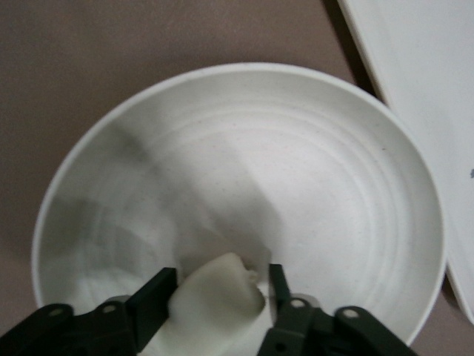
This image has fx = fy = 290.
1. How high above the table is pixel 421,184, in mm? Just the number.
17
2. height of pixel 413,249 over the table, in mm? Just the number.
16
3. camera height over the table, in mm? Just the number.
142
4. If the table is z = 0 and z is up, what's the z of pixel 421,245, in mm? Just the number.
17
